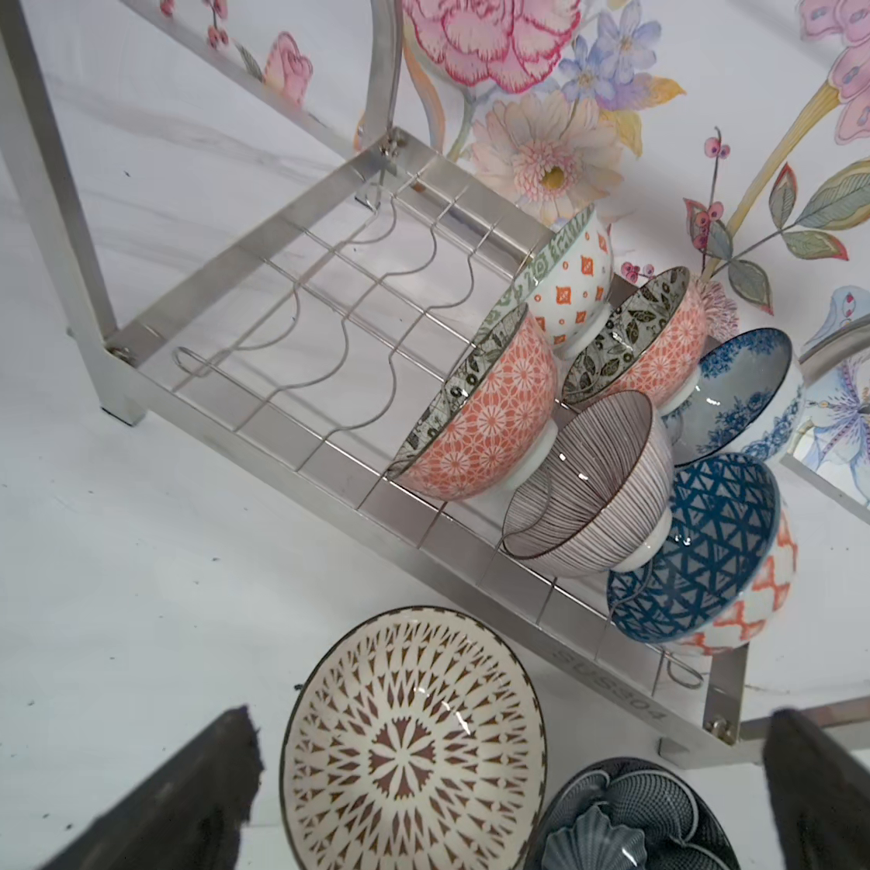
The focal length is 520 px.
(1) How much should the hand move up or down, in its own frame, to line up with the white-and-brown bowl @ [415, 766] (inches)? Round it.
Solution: 6 in down.
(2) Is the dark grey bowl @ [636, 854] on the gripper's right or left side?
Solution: Right.
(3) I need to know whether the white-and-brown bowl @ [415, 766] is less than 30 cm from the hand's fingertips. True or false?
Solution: True.
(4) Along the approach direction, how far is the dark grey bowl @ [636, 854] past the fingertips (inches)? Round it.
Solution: 3 in.
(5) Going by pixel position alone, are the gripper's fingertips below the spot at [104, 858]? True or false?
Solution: False.
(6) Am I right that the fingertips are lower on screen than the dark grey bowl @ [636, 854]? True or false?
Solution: False.
